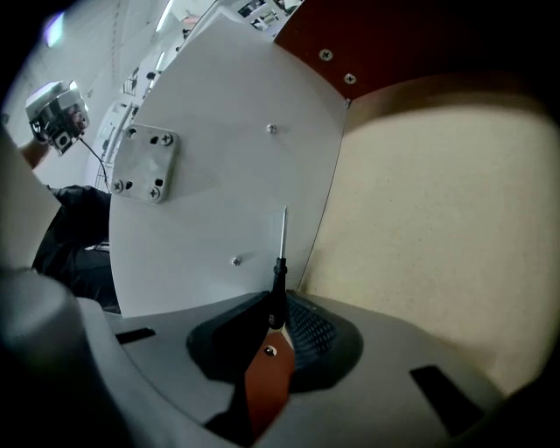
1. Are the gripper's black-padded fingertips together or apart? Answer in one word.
Together
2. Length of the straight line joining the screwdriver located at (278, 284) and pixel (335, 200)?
8.5cm or so.
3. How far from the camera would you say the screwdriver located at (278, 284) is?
About 10.1cm from the camera.
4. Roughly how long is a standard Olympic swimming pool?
About 50 metres
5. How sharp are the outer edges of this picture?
Dark and blurry
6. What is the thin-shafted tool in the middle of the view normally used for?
It is normally used for turning screws to tighten or loosen them.
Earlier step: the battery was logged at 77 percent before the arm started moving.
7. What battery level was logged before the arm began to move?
77 percent
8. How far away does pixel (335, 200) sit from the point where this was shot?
About 10.8cm from the camera.
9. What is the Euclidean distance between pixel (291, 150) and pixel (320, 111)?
Looks like 5.1cm.
